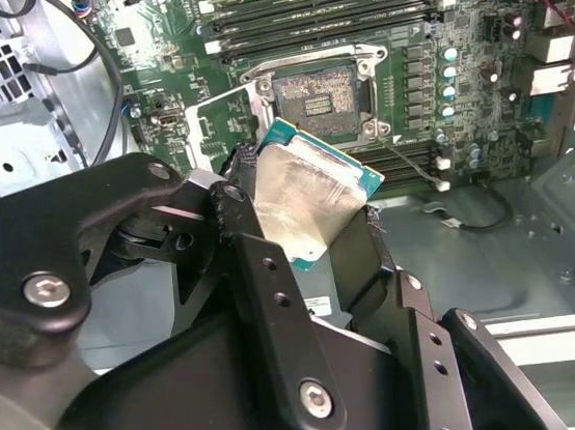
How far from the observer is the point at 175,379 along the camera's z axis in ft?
0.20

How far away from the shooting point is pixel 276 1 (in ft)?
0.86

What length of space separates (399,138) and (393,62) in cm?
5.8

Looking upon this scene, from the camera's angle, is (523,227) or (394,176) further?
(394,176)

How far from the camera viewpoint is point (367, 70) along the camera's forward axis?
0.941 feet

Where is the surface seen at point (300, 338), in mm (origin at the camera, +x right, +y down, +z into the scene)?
(2, 22, 72)

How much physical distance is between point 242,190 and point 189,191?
1.5 cm

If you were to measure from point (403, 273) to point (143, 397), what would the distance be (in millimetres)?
86

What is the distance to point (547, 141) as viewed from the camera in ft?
0.97

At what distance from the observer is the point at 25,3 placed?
0.25 meters

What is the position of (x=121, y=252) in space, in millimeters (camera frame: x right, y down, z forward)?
(-40, 9, 97)

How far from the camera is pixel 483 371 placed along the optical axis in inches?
3.88

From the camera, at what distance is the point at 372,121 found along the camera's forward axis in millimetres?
307

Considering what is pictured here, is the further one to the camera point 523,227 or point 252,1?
point 523,227

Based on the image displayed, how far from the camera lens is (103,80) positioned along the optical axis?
304 mm

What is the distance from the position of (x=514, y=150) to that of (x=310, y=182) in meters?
0.25

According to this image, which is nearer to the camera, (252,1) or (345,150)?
(252,1)

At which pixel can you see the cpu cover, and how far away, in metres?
(216, 116), 0.308 metres
